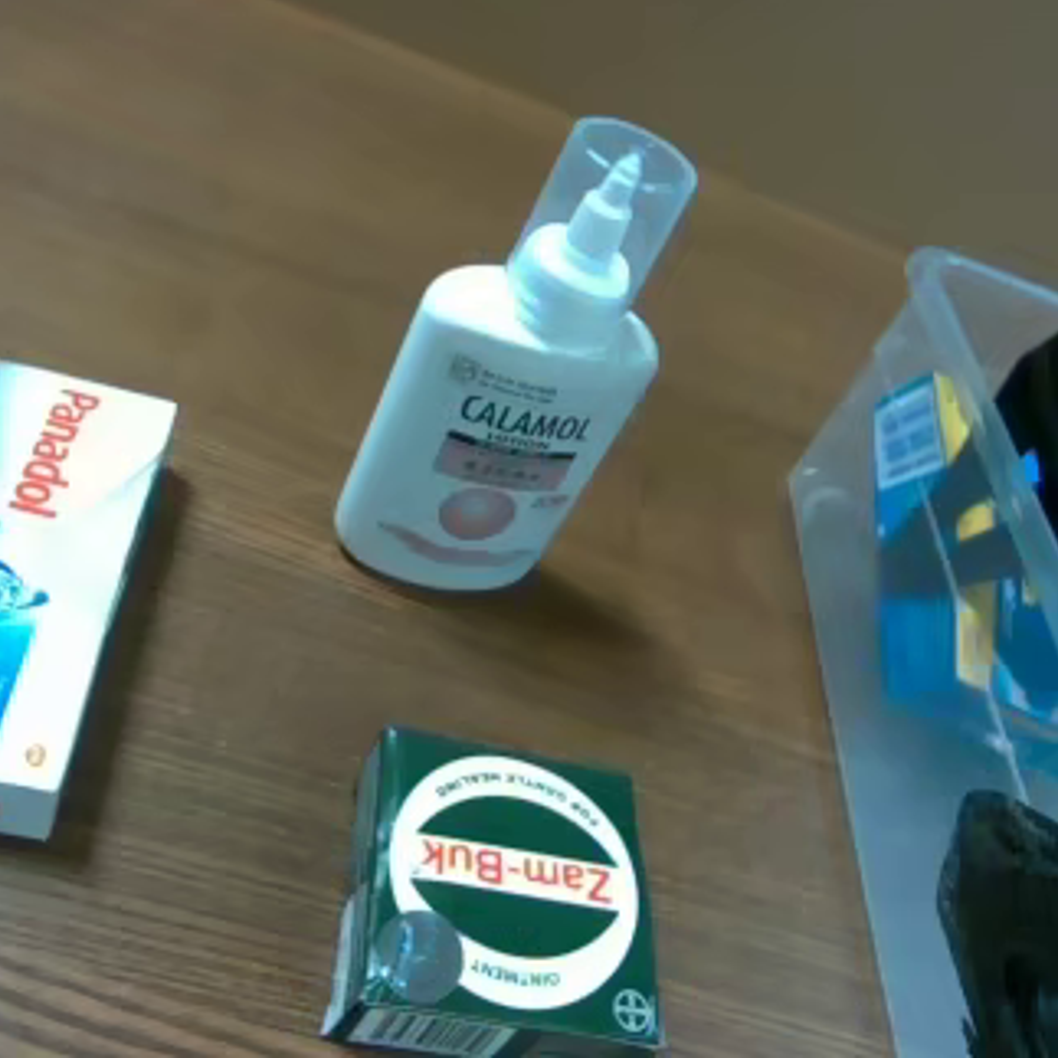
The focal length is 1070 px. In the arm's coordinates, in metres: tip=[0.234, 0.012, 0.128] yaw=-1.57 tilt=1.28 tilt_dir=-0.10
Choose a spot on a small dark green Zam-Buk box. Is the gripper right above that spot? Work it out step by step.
Small dark green Zam-Buk box: at (496, 931)
Going straight down, the gripper lands: below the image
Offset right in the image ≈ 0.054 m
Offset up in the image ≈ 0.047 m
Image right, in the arm's axes = (cos(yaw), sin(yaw)) = (cos(-1.57), sin(-1.57)) = (0.001, -1.000)
Image up, in the arm's axes = (-sin(yaw), cos(yaw)) = (1.000, 0.001)
Move = offset right × image right + offset up × image up = 0.054 × (0.001, -1.000) + 0.047 × (1.000, 0.001) = (0.047, -0.054) m
Target = tip + move = (0.234, 0.012) + (0.047, -0.054) = (0.281, -0.042) m
Length of the move = √(0.047² + (-0.054)²) = 0.072 m
Lined up (within 0.02 m)? 0.072 ≥ 0.02, so no
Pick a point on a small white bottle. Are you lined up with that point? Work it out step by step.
Small white bottle: at (525, 365)
Going straight down, the gripper lands: below the image
Offset right in the image ≈ 0.041 m
Offset up in the image ≈ 0.153 m
Image right, in the arm's axes = (cos(yaw), sin(yaw)) = (cos(-1.57), sin(-1.57)) = (0.001, -1.000)
Image up, in the arm's axes = (-sin(yaw), cos(yaw)) = (1.000, 0.001)
Move = offset right × image right + offset up × image up = 0.041 × (0.001, -1.000) + 0.153 × (1.000, 0.001) = (0.153, -0.041) m
Target = tip + move = (0.234, 0.012) + (0.153, -0.041) = (0.387, -0.029) m
Length of the move = √(0.153² + (-0.041)²) = 0.158 m
Lined up (within 0.02 m)? 0.158 ≥ 0.02, so no
